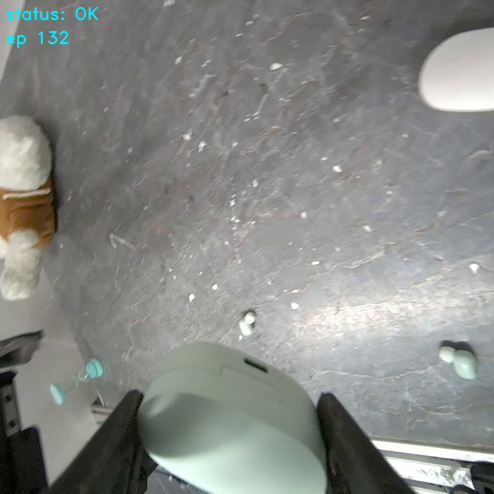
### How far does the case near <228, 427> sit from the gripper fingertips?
0.8 in.

